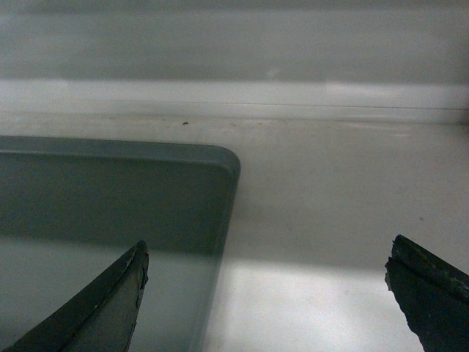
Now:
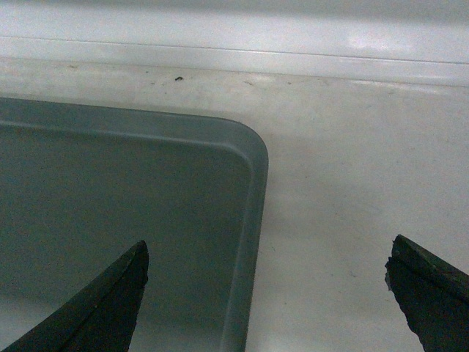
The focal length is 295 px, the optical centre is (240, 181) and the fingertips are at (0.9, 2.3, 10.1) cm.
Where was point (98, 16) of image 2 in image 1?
[131, 85]
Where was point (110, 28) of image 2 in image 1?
[138, 92]
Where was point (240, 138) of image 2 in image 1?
[224, 157]
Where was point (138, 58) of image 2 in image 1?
[158, 111]
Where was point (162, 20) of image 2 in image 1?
[177, 86]
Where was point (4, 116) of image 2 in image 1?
[68, 149]
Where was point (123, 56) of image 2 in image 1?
[147, 110]
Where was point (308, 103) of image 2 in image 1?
[272, 136]
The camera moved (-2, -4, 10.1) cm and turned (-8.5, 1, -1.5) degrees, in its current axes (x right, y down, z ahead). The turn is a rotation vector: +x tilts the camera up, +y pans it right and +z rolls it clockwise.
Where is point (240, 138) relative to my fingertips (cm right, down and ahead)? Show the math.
In image 1: (224, 157)
Lens distortion: small
Without the rotation = (224, 157) rotated by (8.5, -1, 1.5) degrees = (220, 112)
Shift in y = 112 - 138 = -26 px
Pixels from centre = 112 - 181 = -69 px
Depth = (focal length · move down - pixels from centre · move ahead) / shift = (295 · (-4) - (-69) · 10.1) / (-26) = (-1180 - (-696.9)) / (-26) = -483.1 / (-26) = 18.6 cm
Right of the camera = (x - centre x) · depth / focal length = (240 - 240) · 18.6 / 295 = 0.0 cm
Down from the camera = (y - centre y) · depth / focal length = (138 - 181) · 18.6 / 295 = -2.7 cm
From the fingertips = (right, down, depth) - fingertips = (0.0, -2.7, 18.6) - (0.9, 2.3, 10.1) = (-0.9, -5.0, 8.5) cm
Between the fingers? no
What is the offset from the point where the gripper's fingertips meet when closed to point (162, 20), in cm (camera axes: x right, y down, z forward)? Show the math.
In image 1: (177, 86)
Lens distortion: small, but there's too little parallax to triangulate reliably
Depth by eye ≈ 23.7 cm
Right of the camera ≈ -6.3 cm
Down from the camera ≈ -13.1 cm
From the fingertips = (right, down, depth) - fingertips = (-6.3, -13.1, 23.7) - (0.9, 2.3, 10.1) = (-7.2, -15.4, 13.6) cm
Between the fingers? no
